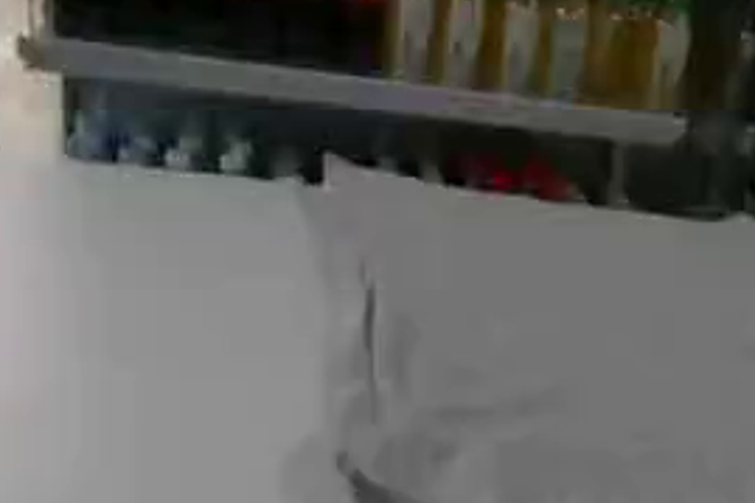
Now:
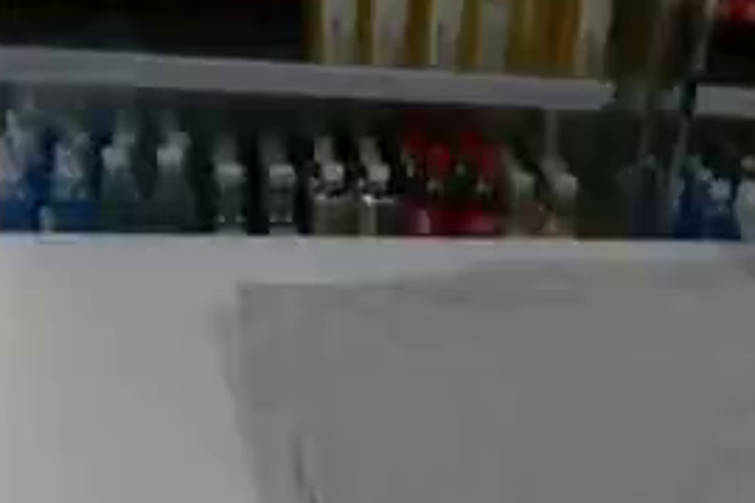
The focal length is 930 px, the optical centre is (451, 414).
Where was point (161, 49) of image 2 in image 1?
[233, 53]
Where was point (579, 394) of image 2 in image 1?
[660, 344]
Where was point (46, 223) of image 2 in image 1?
hidden
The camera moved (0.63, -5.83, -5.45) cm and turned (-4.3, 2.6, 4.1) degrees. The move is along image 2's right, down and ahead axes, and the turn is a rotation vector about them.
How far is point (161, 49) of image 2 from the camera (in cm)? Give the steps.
In image 1: (233, 53)
Lens distortion: small
Without the rotation = (233, 53) rotated by (4.3, -2.6, -4.1) degrees = (151, -16)
Disparity in y = -16 - 49 = -65 px
Pixels from centre = -16 - 414 = -430 px
Depth = (focal length * move down - pixels from centre * move ahead) / disparity = (930 * (-5.83) - (-430) * (-5.45)) / (-65) = (-5421.9 - 2343.5) / (-65) = -7765.4 / (-65) = 119.5 cm
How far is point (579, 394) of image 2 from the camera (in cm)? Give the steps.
In image 1: (660, 344)
Lens distortion: small
Without the rotation = (660, 344) rotated by (4.3, -2.6, -4.1) degrees = (610, 261)
Disparity in y = 261 - 394 = -133 px
Pixels from centre = 261 - 414 = -153 px
Depth = (focal length * move down - pixels from centre * move ahead) / disparity = (930 * (-5.83) - (-153) * (-5.45)) / (-133) = (-5421.9 - 833.85) / (-133) = -6255.75 / (-133) = 47.0 cm
